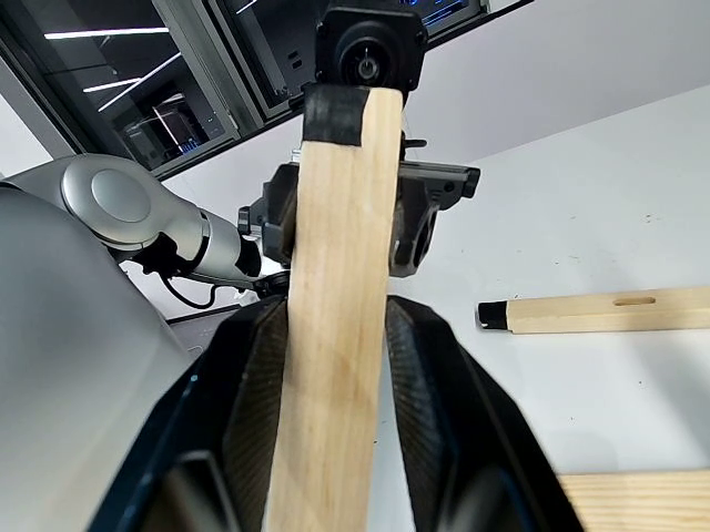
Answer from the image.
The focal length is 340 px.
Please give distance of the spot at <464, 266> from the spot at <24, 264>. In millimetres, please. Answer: 445 millimetres.
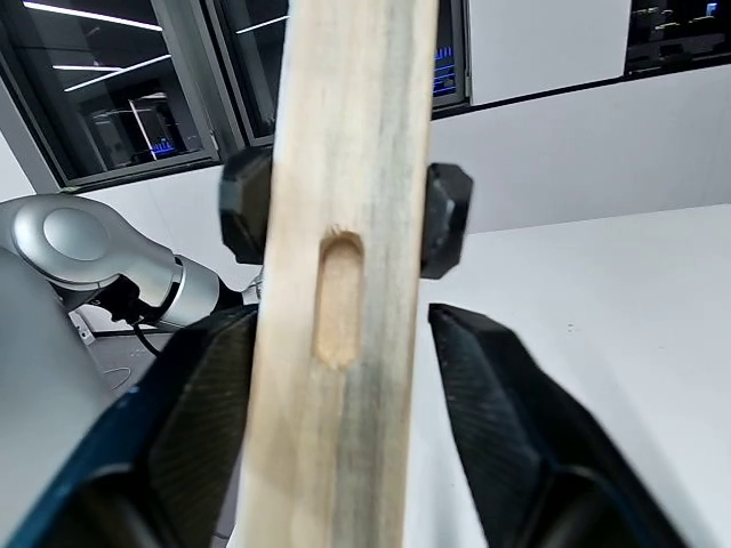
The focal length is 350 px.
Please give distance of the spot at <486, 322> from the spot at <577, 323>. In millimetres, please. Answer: 468 millimetres.
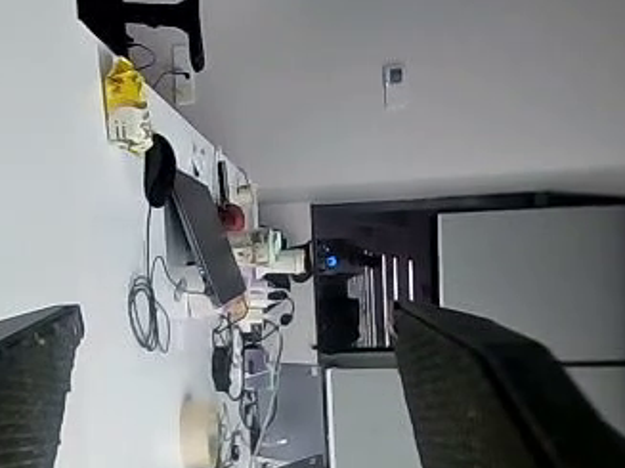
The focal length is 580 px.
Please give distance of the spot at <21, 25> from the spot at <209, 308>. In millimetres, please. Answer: 609 millimetres.
